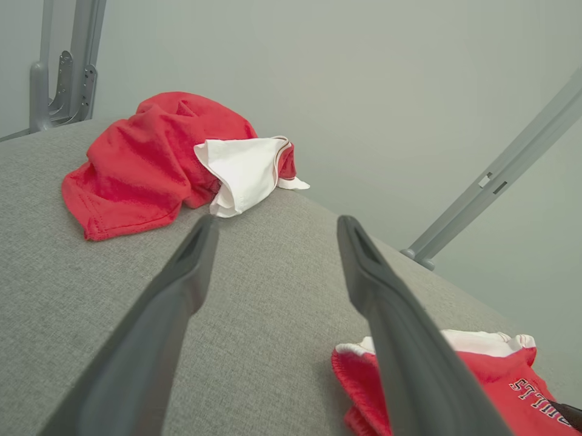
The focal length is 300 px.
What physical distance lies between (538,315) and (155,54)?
3.970ft

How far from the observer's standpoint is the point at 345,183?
757 millimetres

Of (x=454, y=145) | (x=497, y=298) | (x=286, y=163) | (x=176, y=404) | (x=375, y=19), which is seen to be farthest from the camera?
(x=497, y=298)

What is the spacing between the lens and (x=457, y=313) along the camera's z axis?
1.322ft

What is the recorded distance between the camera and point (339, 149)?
0.717 meters

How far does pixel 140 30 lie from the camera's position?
66.5 cm

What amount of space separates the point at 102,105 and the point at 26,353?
82.9 centimetres

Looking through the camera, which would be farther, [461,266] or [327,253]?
[461,266]

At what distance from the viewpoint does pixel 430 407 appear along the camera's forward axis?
5.6 cm

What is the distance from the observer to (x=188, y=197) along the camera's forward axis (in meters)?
0.265

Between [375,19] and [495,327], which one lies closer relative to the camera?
[495,327]

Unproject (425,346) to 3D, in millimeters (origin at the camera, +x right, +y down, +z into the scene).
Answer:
(29, 27, 66)

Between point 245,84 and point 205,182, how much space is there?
0.475 metres

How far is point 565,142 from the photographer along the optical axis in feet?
2.064

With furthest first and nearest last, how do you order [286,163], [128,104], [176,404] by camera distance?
[128,104] → [286,163] → [176,404]

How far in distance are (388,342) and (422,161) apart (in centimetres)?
70.2

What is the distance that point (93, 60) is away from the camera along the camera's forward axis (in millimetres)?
709

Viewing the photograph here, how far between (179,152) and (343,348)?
9.01 inches

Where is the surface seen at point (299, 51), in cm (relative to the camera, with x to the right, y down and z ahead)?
(1.9, -36.2, 63.0)

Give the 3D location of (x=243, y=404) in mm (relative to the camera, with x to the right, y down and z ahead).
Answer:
(-30, 120, 191)

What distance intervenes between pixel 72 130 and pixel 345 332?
381mm

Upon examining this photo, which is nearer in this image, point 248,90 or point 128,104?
point 248,90

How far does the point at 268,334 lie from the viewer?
0.235 meters
